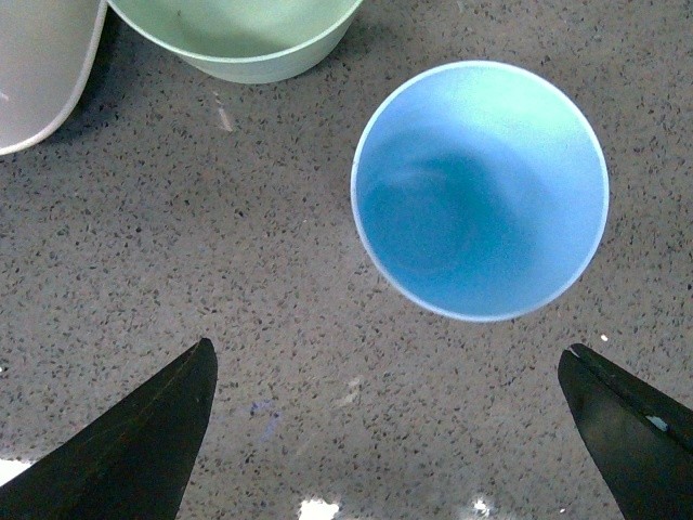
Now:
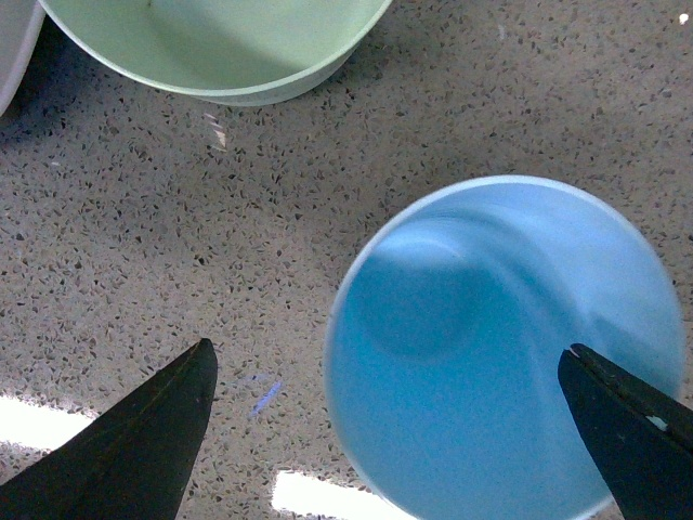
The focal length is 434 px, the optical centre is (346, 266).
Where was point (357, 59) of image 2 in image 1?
[349, 39]
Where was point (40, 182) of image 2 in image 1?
[101, 165]
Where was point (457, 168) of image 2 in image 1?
hidden
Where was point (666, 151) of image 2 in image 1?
[604, 83]
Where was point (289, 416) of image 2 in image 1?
[329, 335]
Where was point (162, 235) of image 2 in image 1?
[206, 196]
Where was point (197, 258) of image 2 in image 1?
[237, 211]
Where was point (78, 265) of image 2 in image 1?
[138, 230]
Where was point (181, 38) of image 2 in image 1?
[206, 37]
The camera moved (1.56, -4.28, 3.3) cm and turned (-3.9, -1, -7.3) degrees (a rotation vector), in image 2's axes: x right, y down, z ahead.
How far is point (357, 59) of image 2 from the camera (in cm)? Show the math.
Same point in image 1: (349, 39)
Lens distortion: small
With the camera's turn undone = (349, 39) rotated by (3.9, 1, 7.3) degrees = (389, 3)
Shift in y = 3 - 59 = -56 px
Pixels from centre = 3 - 266 = -263 px
Depth = (focal length * move down - pixels from centre * move ahead) / shift = (434 * (-4.28) - (-263) * 3.3) / (-56) = (-1857.52 - (-867.9)) / (-56) = -989.62 / (-56) = 17.7 cm
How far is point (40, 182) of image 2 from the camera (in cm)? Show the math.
Same point in image 1: (101, 165)
Lens distortion: small
With the camera's turn undone = (101, 165) rotated by (3.9, 1, 7.3) degrees = (123, 104)
Shift in x = 123 - 40 = 83 px
Pixels from centre = 123 - 346 = -223 px
Depth = (focal length * move right - pixels from centre * move ahead) / shift = (434 * 1.56 - (-223) * 3.3) / 83 = (677.04 - (-735.9)) / 83 = 1412.94 / 83 = 17.0 cm
